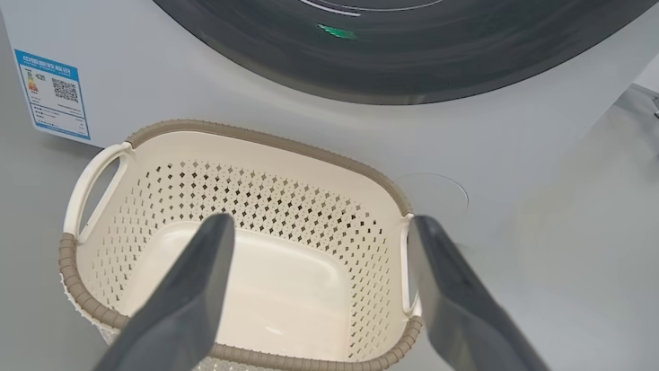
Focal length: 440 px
Between the point at (426, 21) and the point at (459, 353), what's the distance (centimetres)? Roughly is fine.
Around 31 cm.
Between the point at (503, 255) and the point at (227, 142), what's the distance (centimetres)? Roughly is fine.
Around 44 cm.
Between the point at (643, 165) and the point at (232, 41), what's the distance (centimetres)? Roughly is fine.
Around 100 cm.
Need depth of the point at (643, 165) from the camera. In centimetres, please. Roughly is fine.
Maybe 97 cm.
Roughly how much farther back than the point at (232, 41) is the point at (227, 142) (centimetres)? Roughly is fine.
Roughly 10 cm.
